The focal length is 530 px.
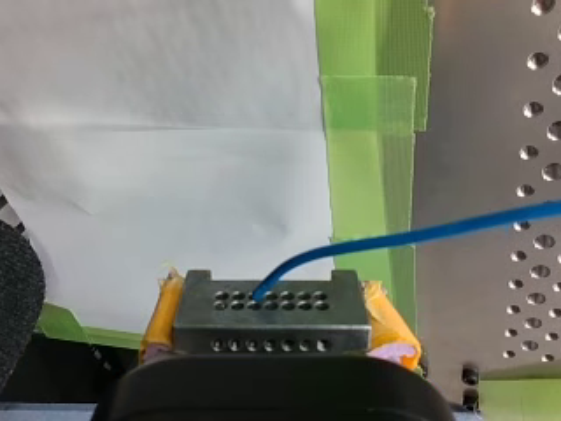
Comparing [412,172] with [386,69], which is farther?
[412,172]

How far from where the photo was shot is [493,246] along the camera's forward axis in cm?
26.1

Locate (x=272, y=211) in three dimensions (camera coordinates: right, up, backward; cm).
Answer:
(-0.4, 0.0, -28.9)

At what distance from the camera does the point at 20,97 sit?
1.025ft

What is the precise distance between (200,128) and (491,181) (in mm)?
141

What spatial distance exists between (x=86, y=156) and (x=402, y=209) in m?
0.191

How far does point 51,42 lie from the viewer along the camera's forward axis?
0.896 feet

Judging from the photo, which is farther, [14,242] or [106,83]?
[14,242]

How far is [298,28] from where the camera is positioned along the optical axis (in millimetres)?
216

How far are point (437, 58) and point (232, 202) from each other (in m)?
0.135

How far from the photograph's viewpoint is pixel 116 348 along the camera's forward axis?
2.710ft

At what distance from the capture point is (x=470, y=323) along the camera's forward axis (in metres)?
0.304

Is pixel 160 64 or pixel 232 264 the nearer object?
pixel 160 64

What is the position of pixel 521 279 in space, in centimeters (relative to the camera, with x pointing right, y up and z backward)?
(12.1, -3.5, -27.1)

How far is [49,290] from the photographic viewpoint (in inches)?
17.00

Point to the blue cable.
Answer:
[456, 230]

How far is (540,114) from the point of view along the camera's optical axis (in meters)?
0.211

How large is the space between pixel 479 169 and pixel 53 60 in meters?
0.222
